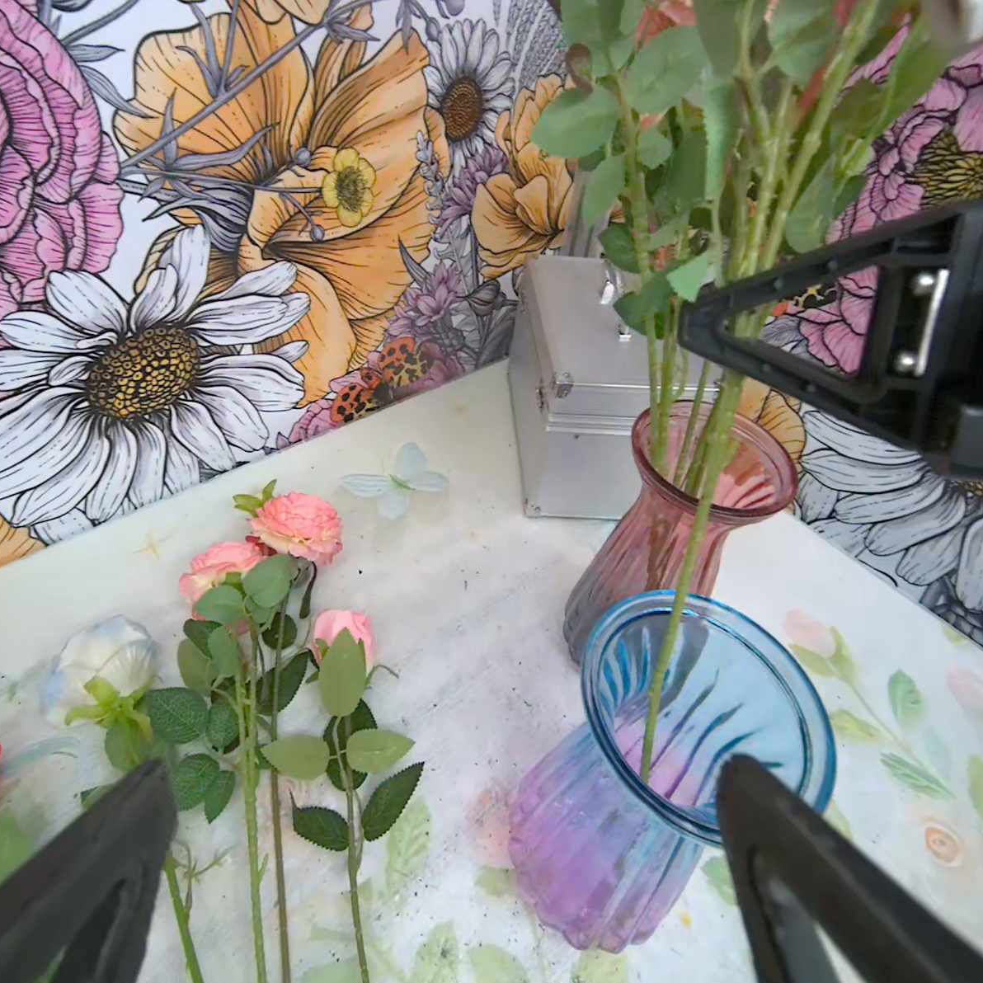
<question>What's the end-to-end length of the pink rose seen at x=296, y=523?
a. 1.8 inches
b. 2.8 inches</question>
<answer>b.</answer>
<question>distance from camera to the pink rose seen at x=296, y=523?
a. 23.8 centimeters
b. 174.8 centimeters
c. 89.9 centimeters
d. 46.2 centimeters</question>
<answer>d.</answer>
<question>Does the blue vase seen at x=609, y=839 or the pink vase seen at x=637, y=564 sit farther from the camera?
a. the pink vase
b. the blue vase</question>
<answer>a.</answer>
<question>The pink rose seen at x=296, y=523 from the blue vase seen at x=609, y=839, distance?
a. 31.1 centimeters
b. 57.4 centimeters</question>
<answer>a.</answer>
